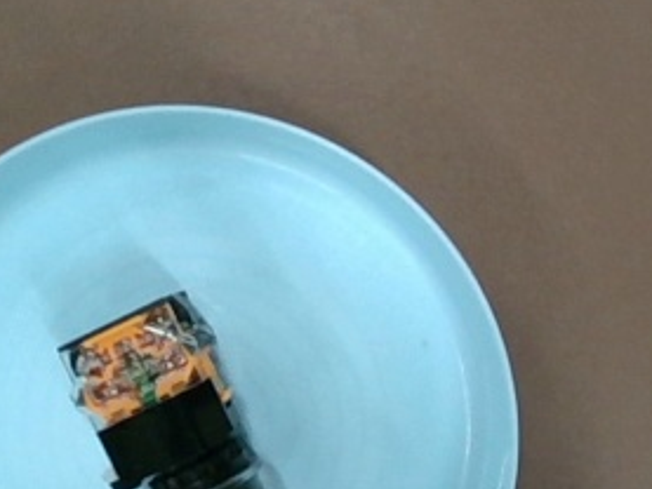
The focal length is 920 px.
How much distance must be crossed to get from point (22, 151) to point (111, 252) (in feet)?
0.126

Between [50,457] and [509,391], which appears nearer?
[509,391]

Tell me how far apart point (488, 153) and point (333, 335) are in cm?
6.9

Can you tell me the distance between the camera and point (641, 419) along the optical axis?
0.269 m

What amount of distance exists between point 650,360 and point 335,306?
0.094 m

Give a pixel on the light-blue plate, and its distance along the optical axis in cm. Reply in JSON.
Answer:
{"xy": [358, 290], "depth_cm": 26.4}

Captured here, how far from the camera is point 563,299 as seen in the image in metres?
0.267

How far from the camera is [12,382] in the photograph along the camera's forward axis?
271mm

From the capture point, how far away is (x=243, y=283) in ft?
0.875

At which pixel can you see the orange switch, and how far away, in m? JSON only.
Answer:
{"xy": [165, 421], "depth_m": 0.240}

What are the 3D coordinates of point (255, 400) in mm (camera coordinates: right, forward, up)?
(-21, 269, -47)

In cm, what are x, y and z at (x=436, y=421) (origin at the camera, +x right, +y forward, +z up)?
(3.2, 26.5, -5.2)

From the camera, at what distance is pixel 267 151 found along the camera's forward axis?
10.13 inches

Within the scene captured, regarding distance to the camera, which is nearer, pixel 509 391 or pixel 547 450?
pixel 509 391

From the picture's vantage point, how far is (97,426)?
24.2 cm

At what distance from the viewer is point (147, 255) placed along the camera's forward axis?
0.877 ft

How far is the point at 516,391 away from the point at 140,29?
0.502 feet

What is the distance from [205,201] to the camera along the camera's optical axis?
264 millimetres
